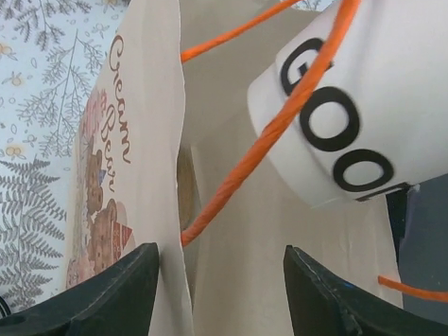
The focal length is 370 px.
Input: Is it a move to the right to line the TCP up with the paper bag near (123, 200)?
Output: no
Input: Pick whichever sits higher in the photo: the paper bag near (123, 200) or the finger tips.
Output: In the photo, the paper bag near (123, 200) appears higher than the finger tips.
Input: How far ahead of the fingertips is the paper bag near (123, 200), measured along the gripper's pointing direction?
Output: Close to 1.6 in.
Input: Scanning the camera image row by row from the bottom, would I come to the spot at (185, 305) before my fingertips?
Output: Yes.
